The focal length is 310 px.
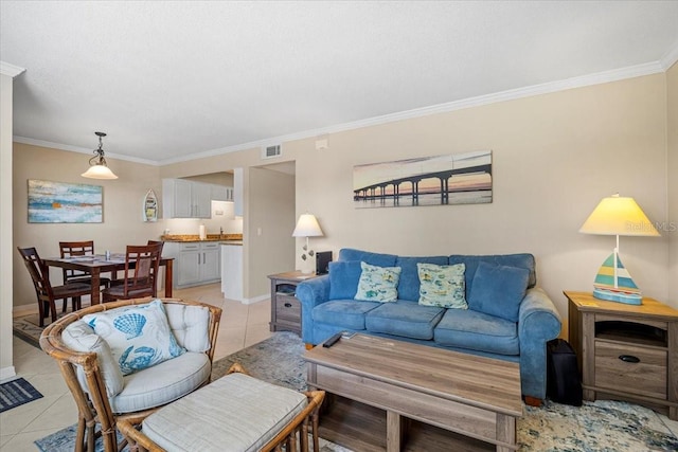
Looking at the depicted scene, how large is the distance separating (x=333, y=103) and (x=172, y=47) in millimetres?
1519

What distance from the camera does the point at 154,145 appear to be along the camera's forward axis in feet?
16.0

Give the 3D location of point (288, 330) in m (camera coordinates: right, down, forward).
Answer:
(-0.57, 1.18, 3.50)

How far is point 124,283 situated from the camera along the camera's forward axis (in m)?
3.76

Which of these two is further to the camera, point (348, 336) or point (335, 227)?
point (335, 227)

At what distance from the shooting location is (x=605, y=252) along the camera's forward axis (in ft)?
8.58

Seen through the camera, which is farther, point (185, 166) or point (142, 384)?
point (185, 166)

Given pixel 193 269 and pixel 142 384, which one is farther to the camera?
pixel 193 269

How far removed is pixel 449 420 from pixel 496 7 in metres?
2.27

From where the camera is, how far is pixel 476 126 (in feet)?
10.2

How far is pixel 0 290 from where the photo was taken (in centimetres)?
246

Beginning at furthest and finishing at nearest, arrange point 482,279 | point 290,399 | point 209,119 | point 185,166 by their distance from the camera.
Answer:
1. point 185,166
2. point 209,119
3. point 482,279
4. point 290,399

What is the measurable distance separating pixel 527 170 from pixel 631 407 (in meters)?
1.91

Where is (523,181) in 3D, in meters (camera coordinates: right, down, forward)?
(1.73, -0.42, 2.91)

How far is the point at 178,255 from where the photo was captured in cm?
589

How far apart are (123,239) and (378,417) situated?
219 inches

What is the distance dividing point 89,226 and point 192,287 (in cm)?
198

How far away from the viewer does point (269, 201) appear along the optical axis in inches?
207

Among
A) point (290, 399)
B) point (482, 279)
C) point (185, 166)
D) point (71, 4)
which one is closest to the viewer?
point (290, 399)

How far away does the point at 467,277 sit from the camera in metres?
2.80

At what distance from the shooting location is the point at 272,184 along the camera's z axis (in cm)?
532

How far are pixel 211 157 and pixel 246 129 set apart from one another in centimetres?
154

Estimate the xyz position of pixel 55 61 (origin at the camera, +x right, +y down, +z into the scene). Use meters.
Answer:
(-2.21, -1.28, 2.42)
